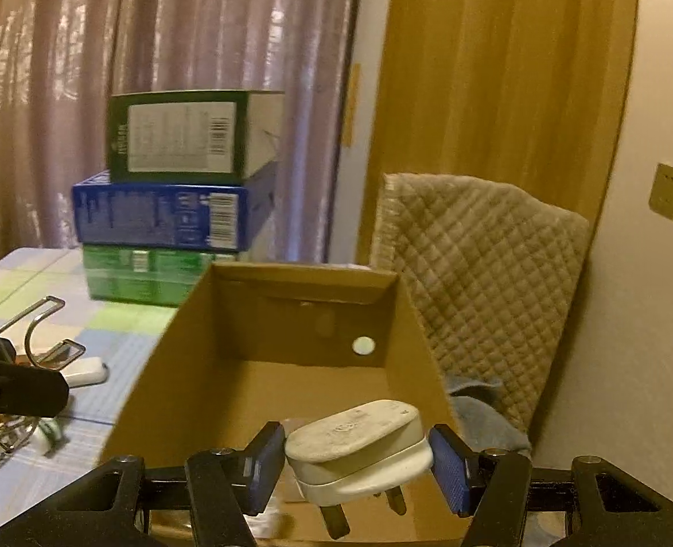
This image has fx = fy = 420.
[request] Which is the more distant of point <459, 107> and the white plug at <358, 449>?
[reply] Point <459, 107>.
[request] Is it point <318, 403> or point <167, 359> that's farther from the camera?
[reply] Point <318, 403>.
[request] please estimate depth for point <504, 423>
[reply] 27.6 inches.
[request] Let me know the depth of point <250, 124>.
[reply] 20.5 inches.
